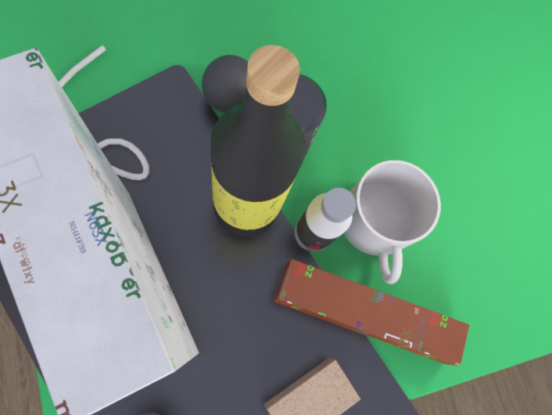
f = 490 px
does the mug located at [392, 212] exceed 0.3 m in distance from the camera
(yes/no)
Yes
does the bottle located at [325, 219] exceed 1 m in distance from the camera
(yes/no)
No
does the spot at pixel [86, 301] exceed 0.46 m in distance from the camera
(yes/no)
No
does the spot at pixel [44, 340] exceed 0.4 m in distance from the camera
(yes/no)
No
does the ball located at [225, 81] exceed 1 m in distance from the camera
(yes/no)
No
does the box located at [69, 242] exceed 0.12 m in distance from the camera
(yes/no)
Yes
